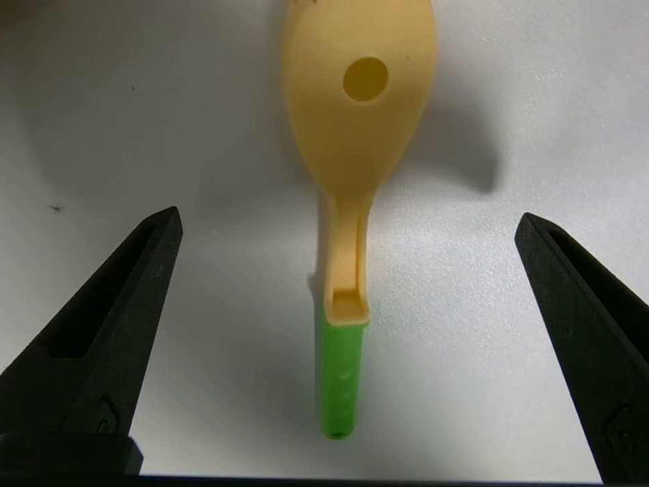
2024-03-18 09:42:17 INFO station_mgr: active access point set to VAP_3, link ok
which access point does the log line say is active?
VAP_3
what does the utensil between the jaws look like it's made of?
it looks like it's made of plastic.
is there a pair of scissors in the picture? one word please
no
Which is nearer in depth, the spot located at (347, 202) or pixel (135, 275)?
pixel (135, 275)
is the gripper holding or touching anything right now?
no, its jaws are open and not touching anything.
